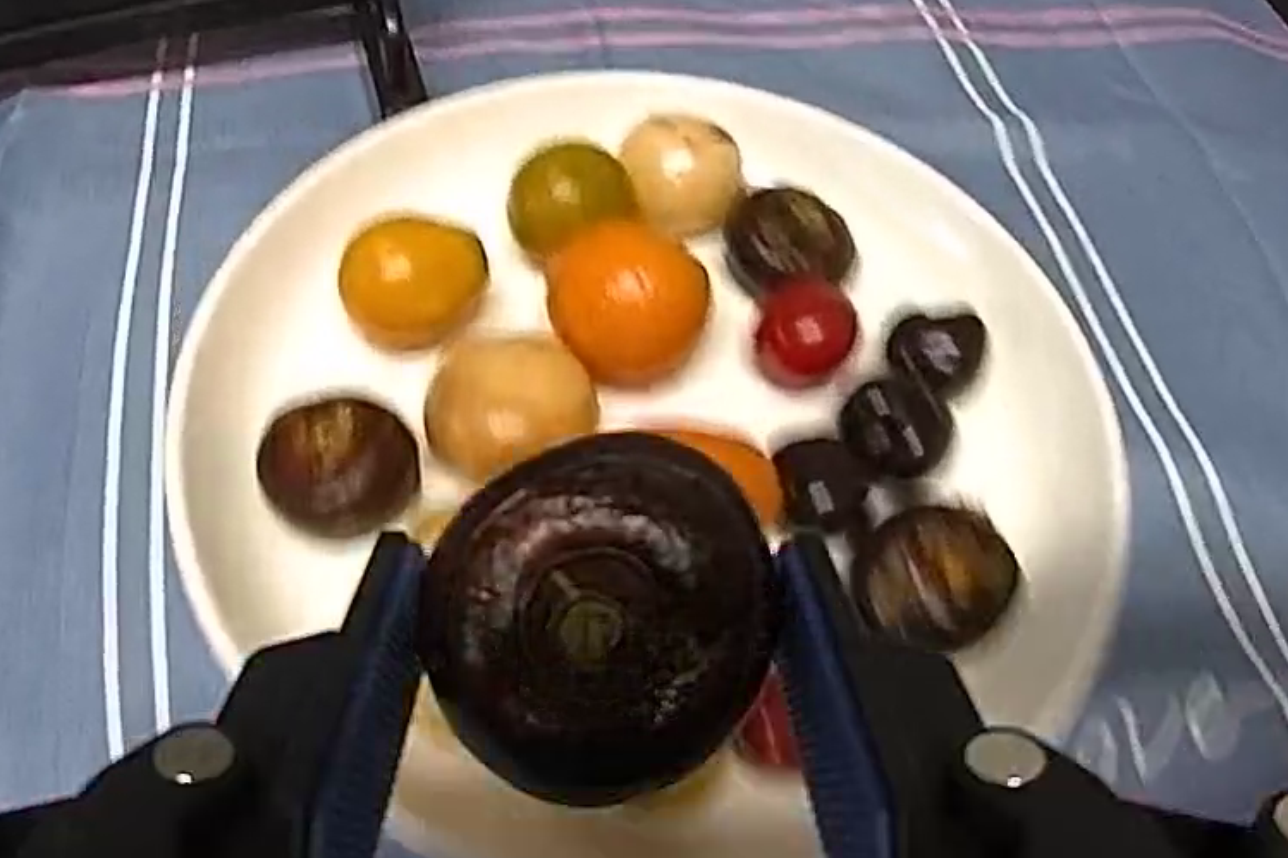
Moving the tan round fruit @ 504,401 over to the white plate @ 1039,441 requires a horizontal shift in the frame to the right.
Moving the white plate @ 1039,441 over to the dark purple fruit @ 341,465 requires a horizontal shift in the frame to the left.
